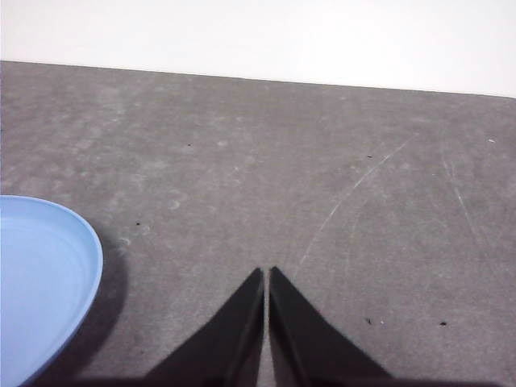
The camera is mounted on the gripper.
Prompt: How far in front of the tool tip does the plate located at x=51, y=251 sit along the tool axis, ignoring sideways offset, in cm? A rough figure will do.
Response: Still 15 cm.

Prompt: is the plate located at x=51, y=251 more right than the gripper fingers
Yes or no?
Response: no

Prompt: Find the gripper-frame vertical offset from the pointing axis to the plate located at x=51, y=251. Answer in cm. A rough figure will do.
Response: It's 7 cm down in the gripper's frame.

